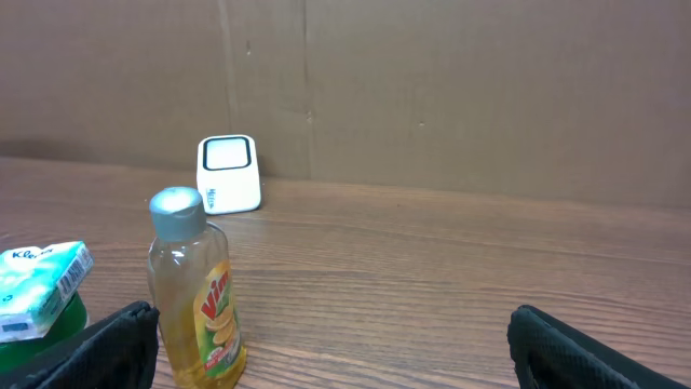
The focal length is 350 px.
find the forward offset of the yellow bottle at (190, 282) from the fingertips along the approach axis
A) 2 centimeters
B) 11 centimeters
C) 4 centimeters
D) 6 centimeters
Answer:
B
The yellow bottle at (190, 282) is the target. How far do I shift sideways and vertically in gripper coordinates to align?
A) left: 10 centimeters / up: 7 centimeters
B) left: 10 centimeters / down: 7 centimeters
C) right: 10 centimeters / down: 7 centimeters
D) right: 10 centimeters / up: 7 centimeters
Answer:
B
